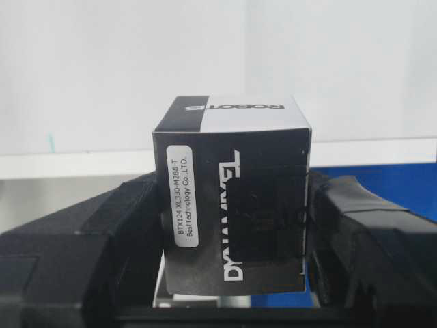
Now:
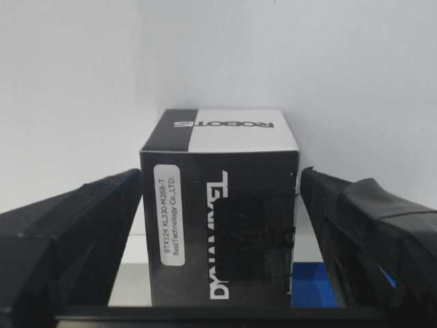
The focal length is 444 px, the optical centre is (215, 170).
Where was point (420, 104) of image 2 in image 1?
[380, 33]
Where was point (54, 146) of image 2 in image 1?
[114, 76]
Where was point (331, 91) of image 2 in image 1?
[314, 26]
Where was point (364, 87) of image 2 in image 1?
[338, 22]
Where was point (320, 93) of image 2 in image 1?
[307, 28]
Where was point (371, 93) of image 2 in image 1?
[343, 26]
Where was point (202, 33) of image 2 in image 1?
out of view
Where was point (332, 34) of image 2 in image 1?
out of view
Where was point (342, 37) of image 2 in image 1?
out of view
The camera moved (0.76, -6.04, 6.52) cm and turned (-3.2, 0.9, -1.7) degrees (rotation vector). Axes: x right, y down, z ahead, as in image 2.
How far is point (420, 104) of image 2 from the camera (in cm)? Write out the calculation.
In image 1: (380, 33)
Lens distortion: small
Without the rotation = (380, 33) rotated by (3.2, -0.9, 1.7) degrees = (380, 11)
Parallax in y = 11 − 104 = -93 px
Pixels from centre = 11 − 170 = -159 px
Depth = (focal length × move down − pixels from centre × move ahead) ÷ parallax = (444 × (-6.04) − (-159) × 6.52) ÷ (-93) = (-2681.76 − (-1036.68)) ÷ (-93) = -1645.08 ÷ (-93) = 17.7 cm
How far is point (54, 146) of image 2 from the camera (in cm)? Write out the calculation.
In image 1: (114, 76)
Lens distortion: small
Without the rotation = (114, 76) rotated by (3.2, -0.9, 1.7) degrees = (108, 46)
Parallax in y = 46 − 146 = -100 px
Pixels from centre = 46 − 170 = -124 px
Depth = (focal length × move down − pixels from centre × move ahead) ÷ parallax = (444 × (-6.04) − (-124) × 6.52) ÷ (-100) = (-2681.76 − (-808.48)) ÷ (-100) = -1873.28 ÷ (-100) = 18.7 cm
